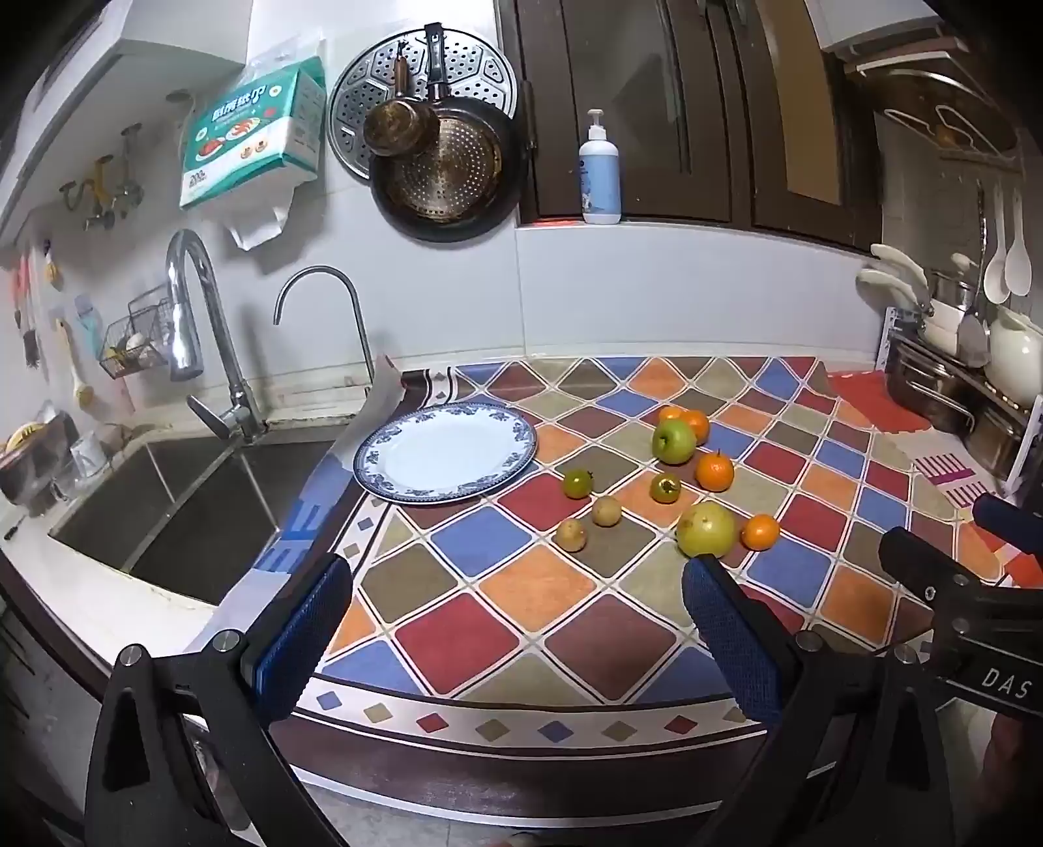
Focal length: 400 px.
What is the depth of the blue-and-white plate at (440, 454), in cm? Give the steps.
Physical size ~ 21.7 cm
Edge pixels: (354, 470), (536, 437)
Size in pixels = sqrt((536 - 354)**2 + (470 - 437)**2) = 185 px
Distance = focal length * physical size / size in pixels = 400 * 21.7 / 185 = 46.9 cm
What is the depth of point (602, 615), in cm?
26.8
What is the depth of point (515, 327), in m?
0.606
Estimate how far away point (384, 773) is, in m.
0.166
